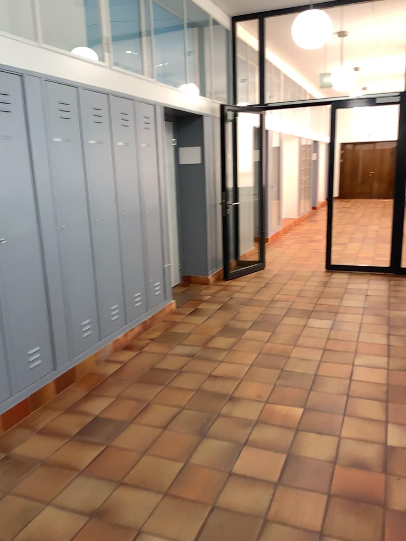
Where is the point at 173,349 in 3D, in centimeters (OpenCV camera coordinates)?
(-25, 70, 406)

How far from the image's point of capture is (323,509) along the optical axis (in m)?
2.14

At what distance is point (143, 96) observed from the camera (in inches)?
170

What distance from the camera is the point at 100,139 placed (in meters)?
3.73

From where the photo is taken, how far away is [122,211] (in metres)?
4.11

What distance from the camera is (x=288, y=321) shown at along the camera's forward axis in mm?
4680

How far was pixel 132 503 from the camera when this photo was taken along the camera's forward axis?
223cm

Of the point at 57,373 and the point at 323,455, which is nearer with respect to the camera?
the point at 323,455

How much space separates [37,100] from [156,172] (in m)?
1.80

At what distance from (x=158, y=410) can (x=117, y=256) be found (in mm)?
1535

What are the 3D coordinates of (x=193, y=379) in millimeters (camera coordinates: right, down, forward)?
(-71, 822, 3476)

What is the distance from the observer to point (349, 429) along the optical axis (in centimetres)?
279

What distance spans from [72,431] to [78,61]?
2.60m

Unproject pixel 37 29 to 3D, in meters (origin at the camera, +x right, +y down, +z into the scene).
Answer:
(-1.27, -1.86, 3.52)

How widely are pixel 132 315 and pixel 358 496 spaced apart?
267 cm

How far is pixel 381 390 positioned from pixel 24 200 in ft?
9.00

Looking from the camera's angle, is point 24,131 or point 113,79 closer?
point 24,131

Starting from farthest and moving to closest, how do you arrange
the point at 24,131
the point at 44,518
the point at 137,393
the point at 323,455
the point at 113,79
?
the point at 113,79, the point at 137,393, the point at 24,131, the point at 323,455, the point at 44,518

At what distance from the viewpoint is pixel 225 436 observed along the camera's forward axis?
2760 millimetres

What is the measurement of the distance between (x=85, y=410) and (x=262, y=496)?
4.54ft

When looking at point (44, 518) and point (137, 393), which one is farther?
point (137, 393)

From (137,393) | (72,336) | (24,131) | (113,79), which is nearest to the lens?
(24,131)

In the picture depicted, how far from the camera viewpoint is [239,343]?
4.17 m
